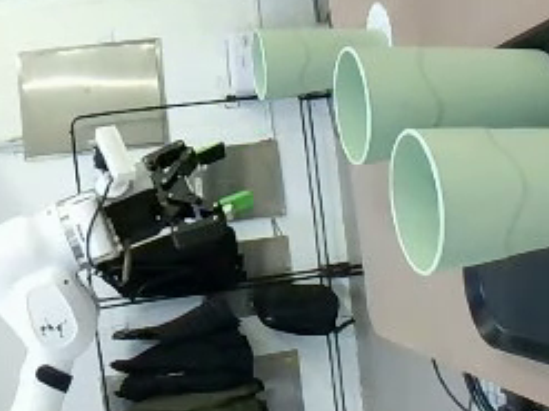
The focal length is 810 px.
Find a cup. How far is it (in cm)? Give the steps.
Pixel: (478, 196)
Endpoints: (525, 129), (525, 252)
Span in pixels = 252 − 129 = 123 px
Physical span ≈ 7.2 cm
Depth = focal length × physical span ÷ span in pixels = 810 × 7.2 ÷ 123 = 47.4 cm
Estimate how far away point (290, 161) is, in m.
4.360
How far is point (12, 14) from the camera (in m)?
3.989
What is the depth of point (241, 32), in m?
4.283
